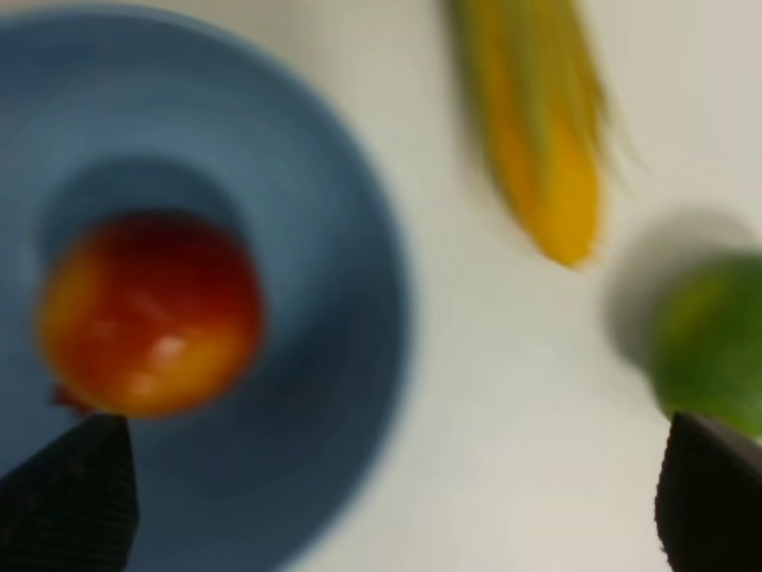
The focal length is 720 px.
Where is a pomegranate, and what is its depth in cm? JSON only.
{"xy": [149, 312], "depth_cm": 23.7}
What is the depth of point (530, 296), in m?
0.323
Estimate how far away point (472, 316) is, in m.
0.323
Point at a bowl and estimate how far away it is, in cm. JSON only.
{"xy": [358, 238], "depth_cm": 26.5}
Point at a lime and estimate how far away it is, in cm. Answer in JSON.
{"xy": [719, 346], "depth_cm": 27.5}
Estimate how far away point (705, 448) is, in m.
0.106
